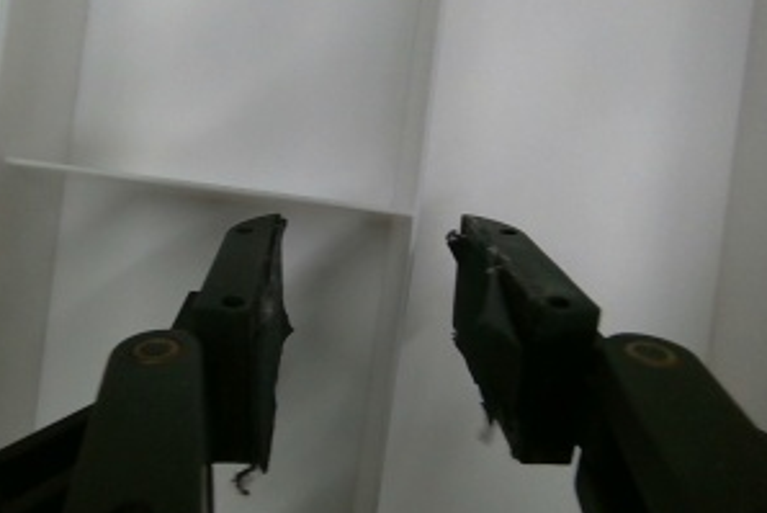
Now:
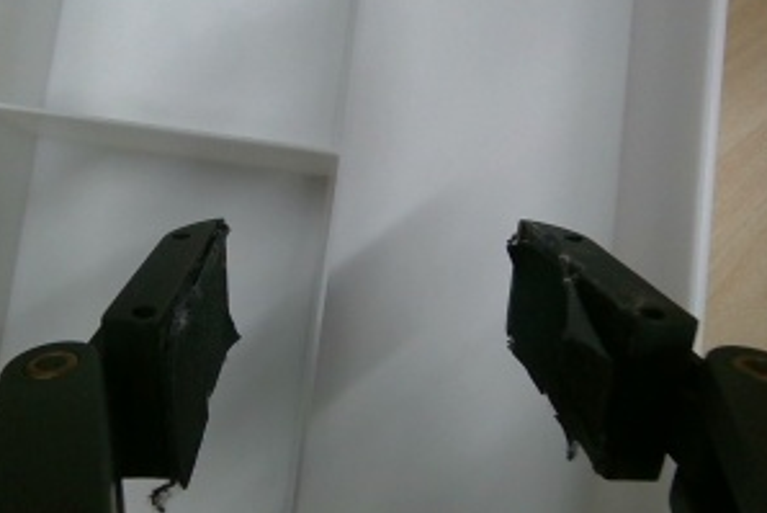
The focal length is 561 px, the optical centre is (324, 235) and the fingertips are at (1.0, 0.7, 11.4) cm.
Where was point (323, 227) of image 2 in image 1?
[392, 271]
